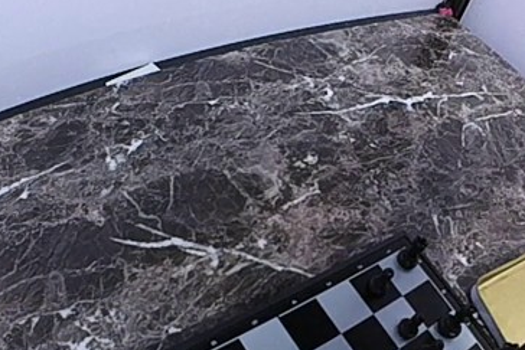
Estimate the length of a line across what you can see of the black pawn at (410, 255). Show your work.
Real size ≈ 2.9 cm
Endpoints: (400, 266), (426, 240)
Apparent size = √((426 - 400)² + (266 - 240)²) = 37 px
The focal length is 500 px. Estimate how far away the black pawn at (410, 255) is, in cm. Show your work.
Distance = focal length · real size / apparent size = 500 · 2.9 / 37 = 39.2 cm
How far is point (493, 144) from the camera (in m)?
0.51
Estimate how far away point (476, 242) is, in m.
0.42
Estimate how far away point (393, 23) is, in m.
0.63
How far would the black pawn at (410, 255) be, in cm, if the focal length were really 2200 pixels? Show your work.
Distance = focal length · real size / apparent size = 2200 · 2.9 / 37 = 172.4 cm
